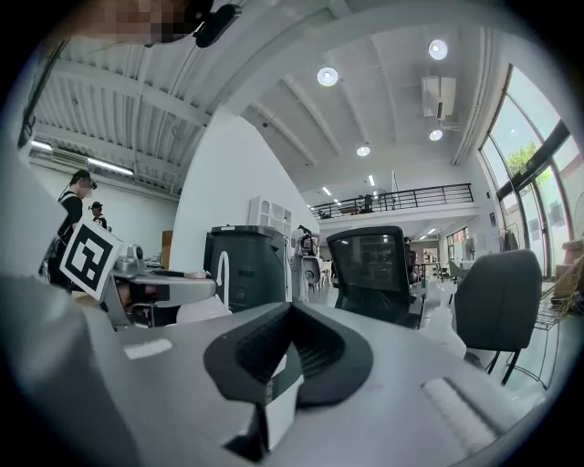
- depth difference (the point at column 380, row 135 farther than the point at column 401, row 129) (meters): 0.65
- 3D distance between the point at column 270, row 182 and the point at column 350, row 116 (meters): 4.21
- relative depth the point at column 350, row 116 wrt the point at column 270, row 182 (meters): 1.04
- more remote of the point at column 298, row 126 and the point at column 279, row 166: point at column 298, row 126
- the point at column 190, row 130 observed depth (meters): 1.51
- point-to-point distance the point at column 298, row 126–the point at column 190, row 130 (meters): 4.39
